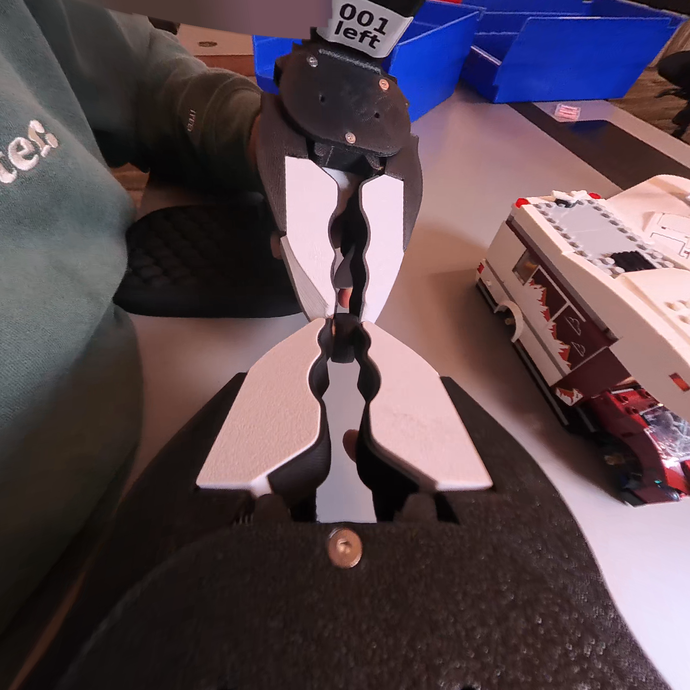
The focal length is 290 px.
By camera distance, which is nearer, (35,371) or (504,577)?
(504,577)

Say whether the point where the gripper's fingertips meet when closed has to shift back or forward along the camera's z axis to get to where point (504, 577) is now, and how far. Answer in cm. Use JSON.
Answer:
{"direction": "back", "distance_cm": 9.8}

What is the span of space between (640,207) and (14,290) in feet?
1.750

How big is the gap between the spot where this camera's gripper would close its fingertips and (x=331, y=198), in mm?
67

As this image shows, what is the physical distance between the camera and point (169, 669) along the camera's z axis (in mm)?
38

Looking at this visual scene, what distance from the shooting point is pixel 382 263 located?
155 mm

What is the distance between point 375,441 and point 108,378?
0.606ft

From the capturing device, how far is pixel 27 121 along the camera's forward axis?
0.430ft

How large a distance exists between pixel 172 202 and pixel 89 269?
18.0 centimetres

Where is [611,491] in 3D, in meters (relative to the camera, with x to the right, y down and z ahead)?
(0.153, 0.084, 0.167)

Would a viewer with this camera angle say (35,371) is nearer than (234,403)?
No

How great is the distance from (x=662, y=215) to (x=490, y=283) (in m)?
0.248

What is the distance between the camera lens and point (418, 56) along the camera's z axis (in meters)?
0.349

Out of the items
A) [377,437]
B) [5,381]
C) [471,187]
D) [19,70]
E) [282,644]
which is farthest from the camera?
[471,187]

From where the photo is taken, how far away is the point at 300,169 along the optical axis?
14.4 cm

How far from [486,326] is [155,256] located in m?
0.272

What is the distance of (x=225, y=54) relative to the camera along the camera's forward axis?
1.689 feet

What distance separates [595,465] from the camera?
0.571 ft

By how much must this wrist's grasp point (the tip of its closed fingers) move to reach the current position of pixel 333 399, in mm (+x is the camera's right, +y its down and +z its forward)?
(-7, 44, 49)

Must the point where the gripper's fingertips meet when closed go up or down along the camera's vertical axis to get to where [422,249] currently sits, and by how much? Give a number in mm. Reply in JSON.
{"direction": "up", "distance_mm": 85}

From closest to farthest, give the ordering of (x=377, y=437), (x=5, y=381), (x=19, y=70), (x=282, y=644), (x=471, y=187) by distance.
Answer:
(x=282, y=644), (x=377, y=437), (x=5, y=381), (x=19, y=70), (x=471, y=187)

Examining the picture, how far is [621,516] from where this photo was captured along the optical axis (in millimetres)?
160

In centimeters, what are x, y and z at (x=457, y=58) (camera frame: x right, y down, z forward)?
(17.4, -44.3, 44.7)

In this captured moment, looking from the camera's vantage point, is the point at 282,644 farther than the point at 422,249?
No

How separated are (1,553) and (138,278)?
0.172m

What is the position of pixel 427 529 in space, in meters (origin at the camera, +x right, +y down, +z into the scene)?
(0.015, 0.033, 0.052)

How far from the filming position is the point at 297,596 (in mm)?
44
